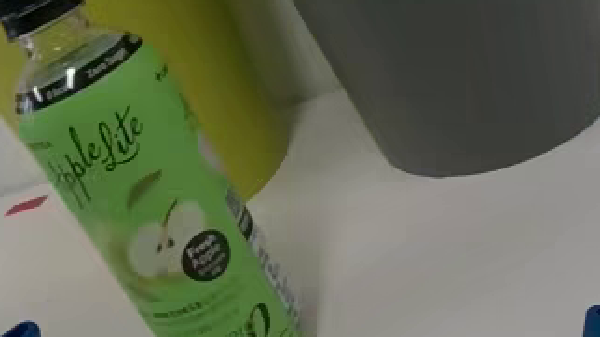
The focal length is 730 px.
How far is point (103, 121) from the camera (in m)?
0.27
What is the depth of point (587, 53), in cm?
39.8
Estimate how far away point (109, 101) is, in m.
0.27
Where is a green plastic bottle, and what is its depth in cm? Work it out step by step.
Location: (112, 129)
Edge pixels: (78, 220), (208, 147)
Size in the image = sqrt((208 - 78)^2 + (220 - 147)^2) = 149 px
True size: about 5.8 cm
Depth = focal length * true size / size in the image = 730 * 5.8 / 149 = 28.4 cm
